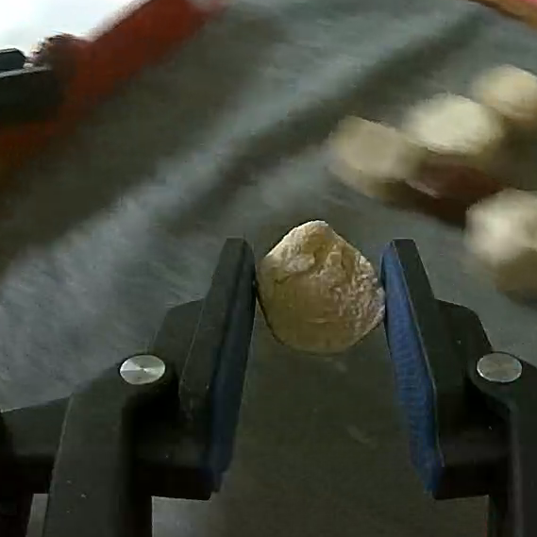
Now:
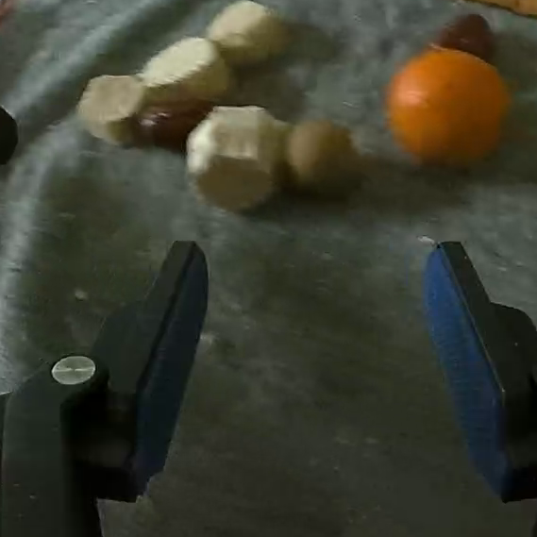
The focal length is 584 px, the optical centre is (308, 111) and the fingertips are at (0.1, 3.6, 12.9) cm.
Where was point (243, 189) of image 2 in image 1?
out of view
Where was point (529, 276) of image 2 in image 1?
out of view
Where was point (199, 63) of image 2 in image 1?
[475, 130]
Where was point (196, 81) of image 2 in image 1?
[477, 151]
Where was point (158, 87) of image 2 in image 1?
[433, 149]
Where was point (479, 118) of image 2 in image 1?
out of view
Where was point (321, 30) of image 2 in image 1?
out of view
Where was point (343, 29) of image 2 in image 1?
out of view
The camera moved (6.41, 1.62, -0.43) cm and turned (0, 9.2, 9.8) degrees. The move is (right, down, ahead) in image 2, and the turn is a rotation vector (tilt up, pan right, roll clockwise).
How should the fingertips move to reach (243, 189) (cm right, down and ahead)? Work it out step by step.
Match in image 1: out of view, so can't triangulate
Depth ≈ 16.9 cm
Right of the camera = (x - centre x) * depth / focal length = (243 - 308) * 16.9 / 584 = -1.9 cm
Down from the camera = (y - centre y) * depth / focal length = (189 - 111) * 16.9 / 584 = 2.3 cm
From the fingertips = (right, down, depth) - fingertips = (-1.9, 2.3, 16.9) - (0.1, 3.6, 12.9) = (-2.0, -1.3, 4.0) cm
Would the fingertips close on that exact spot? no
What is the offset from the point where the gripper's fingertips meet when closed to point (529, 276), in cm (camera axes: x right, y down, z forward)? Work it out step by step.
Match in image 1: out of view, so can't triangulate
Depth ≈ 14.5 cm
Right of the camera ≈ 6.0 cm
Down from the camera ≈ 4.4 cm
From the fingertips = (right, down, depth) - fingertips = (6.0, 4.4, 14.5) - (0.1, 3.6, 12.9) = (5.9, 0.8, 1.6) cm
Would the fingertips close on that exact spot? no
